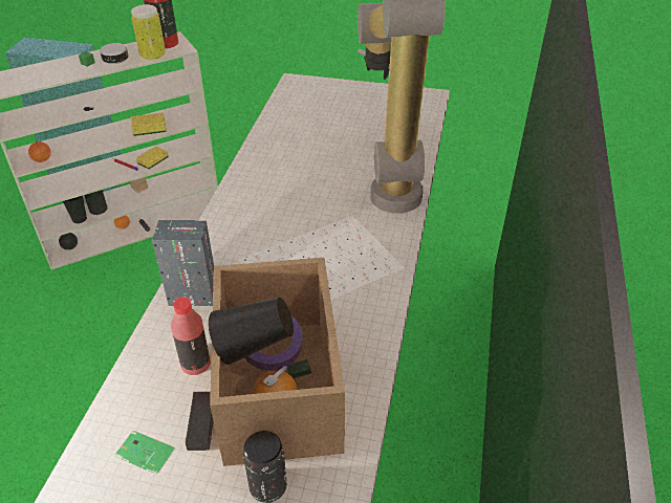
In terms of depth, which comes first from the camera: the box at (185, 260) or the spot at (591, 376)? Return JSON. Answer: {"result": "spot at (591, 376)"}
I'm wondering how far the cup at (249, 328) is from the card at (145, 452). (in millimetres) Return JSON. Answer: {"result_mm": 292}
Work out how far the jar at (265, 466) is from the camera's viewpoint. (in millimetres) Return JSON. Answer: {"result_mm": 984}
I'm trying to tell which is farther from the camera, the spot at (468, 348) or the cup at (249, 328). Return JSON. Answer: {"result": "spot at (468, 348)"}
